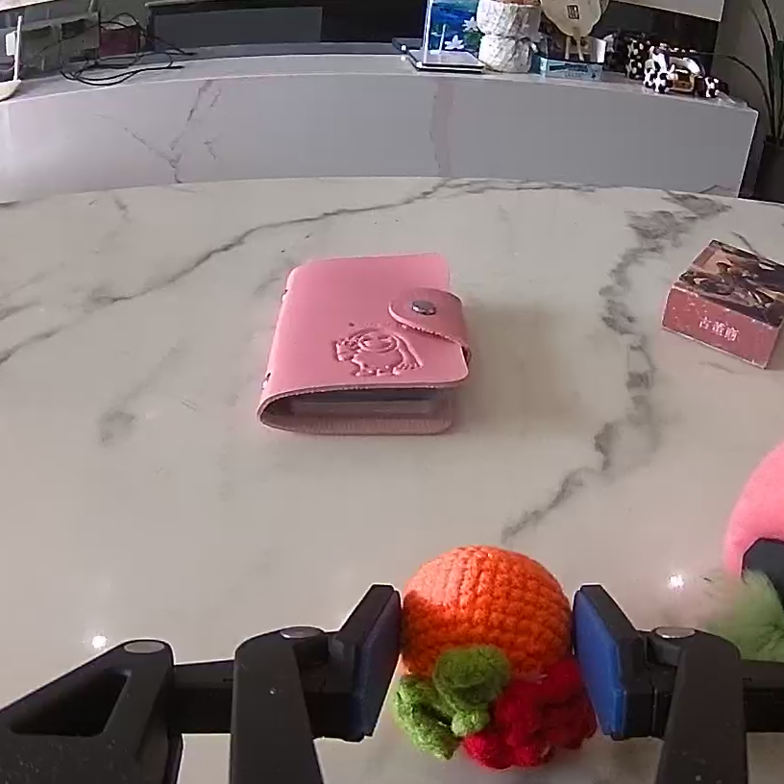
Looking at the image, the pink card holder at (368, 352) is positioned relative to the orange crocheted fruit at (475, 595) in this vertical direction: up.
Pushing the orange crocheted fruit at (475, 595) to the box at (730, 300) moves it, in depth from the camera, farther
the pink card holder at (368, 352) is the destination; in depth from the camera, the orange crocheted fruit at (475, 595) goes farther
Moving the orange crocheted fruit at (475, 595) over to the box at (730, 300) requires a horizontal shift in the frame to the right.
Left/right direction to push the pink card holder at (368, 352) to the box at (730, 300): right.
